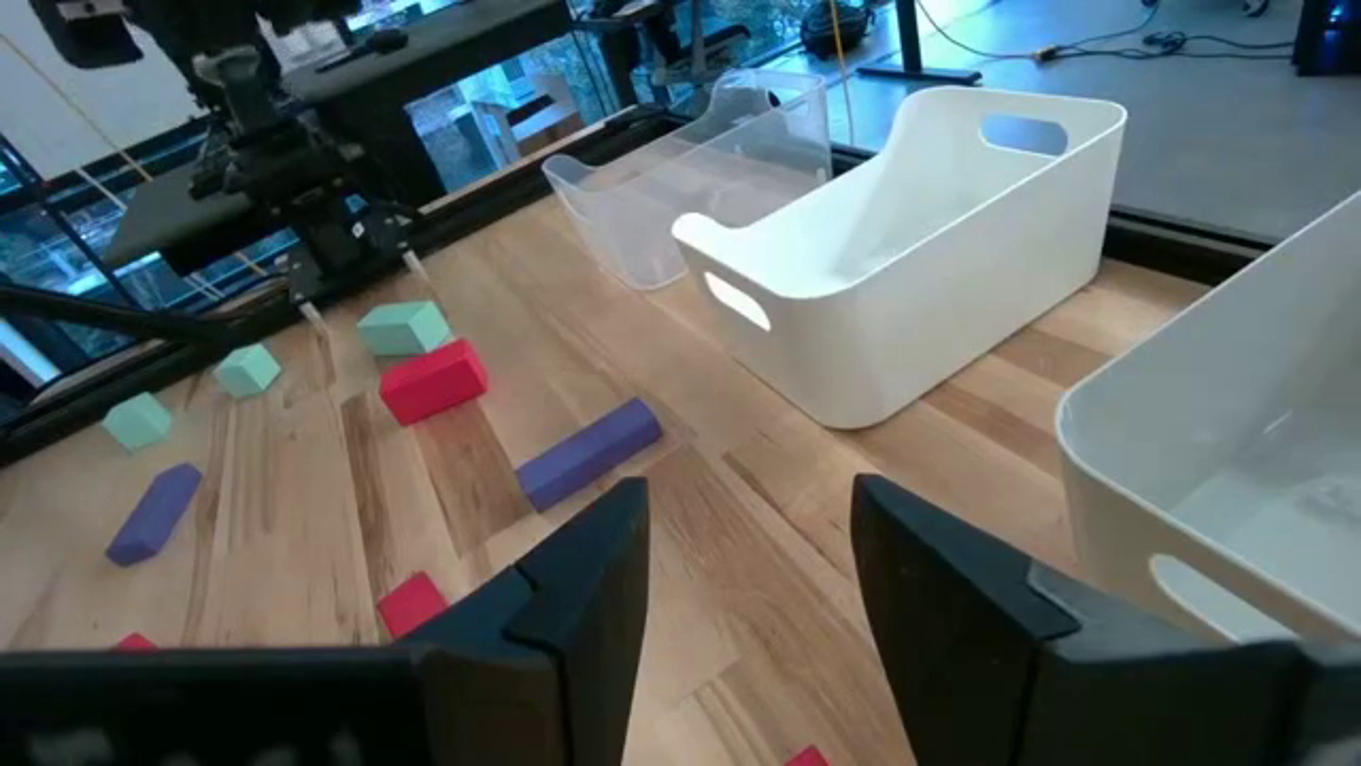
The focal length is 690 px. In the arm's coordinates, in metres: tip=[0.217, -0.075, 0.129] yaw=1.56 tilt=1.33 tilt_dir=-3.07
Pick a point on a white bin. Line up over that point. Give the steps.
White bin: at (936, 237)
Where the gripper would land: below the picture
Offset right in the picture ≈ 0.073 m
Offset up in the picture ≈ 0.183 m
Picture right, in the arm's axes = (cos(yaw), sin(yaw)) = (cos(1.56), sin(1.56)) = (0.011, 1.000)
Picture up, in the arm's axes = (-sin(yaw), cos(yaw)) = (-1.000, 0.011)
Move = offset right · picture right + offset up · picture up = 0.073 · (0.011, 1.000) + 0.183 · (-1.000, 0.011) = (-0.182, 0.075) m
Goal = tip + move = (0.217, -0.075) + (-0.182, 0.075) = (0.035, 0.000) m
Distance to move = √((-0.182)² + 0.075²) = 0.197 m
Already lined up (within 0.02 m)? 0.197 ≥ 0.02, so no
